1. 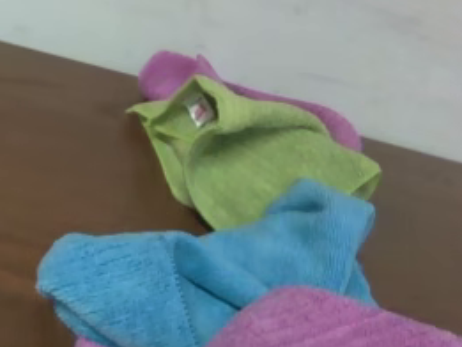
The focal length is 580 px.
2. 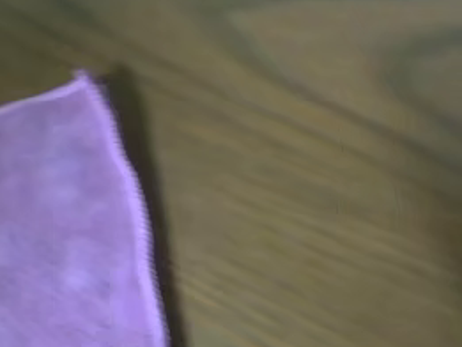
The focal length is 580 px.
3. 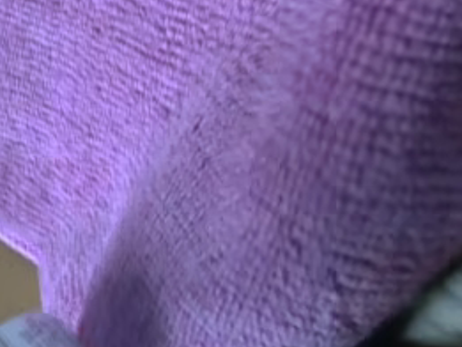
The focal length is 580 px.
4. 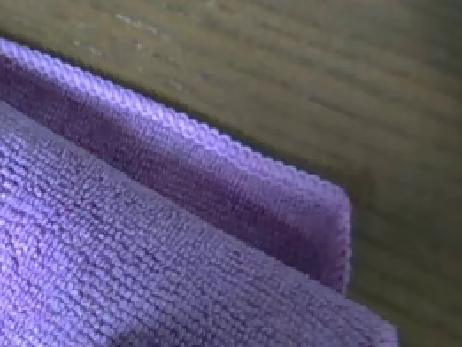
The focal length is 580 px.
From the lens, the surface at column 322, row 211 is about 14.1 centimetres away.
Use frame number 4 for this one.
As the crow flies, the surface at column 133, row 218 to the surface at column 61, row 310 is 2.2 centimetres.
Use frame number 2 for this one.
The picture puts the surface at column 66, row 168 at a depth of 27.7 centimetres.
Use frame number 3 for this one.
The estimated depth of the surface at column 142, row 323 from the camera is 9.9 centimetres.
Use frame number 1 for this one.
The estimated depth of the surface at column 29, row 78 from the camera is 52.6 centimetres.
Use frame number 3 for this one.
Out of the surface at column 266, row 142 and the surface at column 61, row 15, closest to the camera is the surface at column 266, row 142.
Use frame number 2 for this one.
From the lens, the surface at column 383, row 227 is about 25.3 centimetres away.
